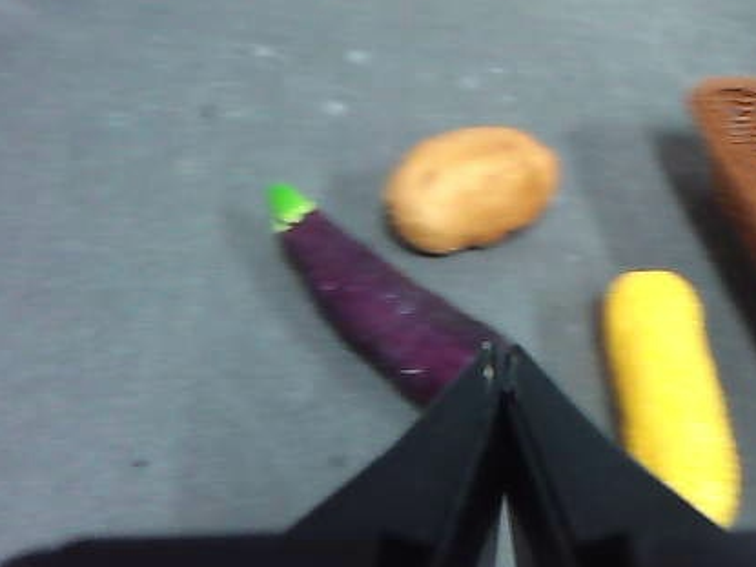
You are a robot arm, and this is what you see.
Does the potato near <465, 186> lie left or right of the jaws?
Left, as far as I can tell.
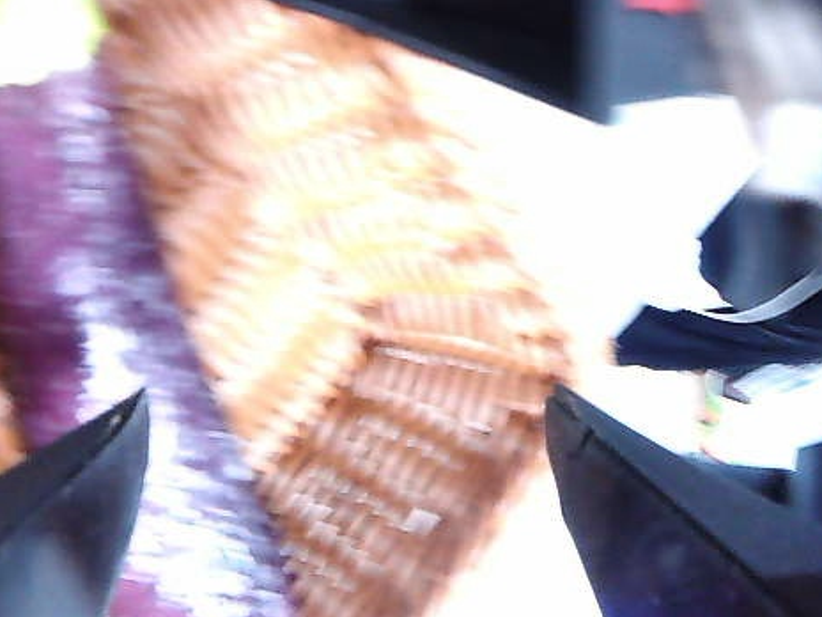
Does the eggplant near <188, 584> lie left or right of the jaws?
Left, as far as I can tell.
